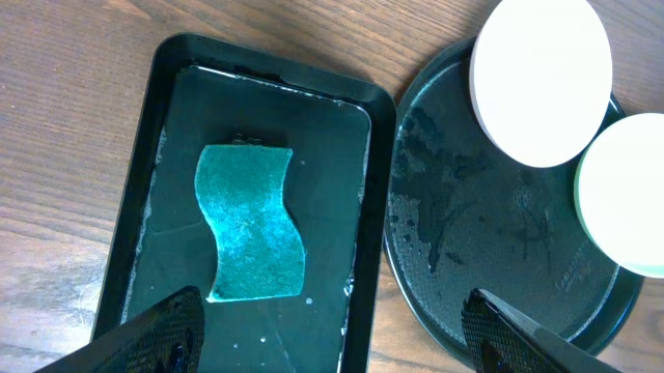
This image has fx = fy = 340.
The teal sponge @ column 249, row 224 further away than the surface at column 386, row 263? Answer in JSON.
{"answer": false}
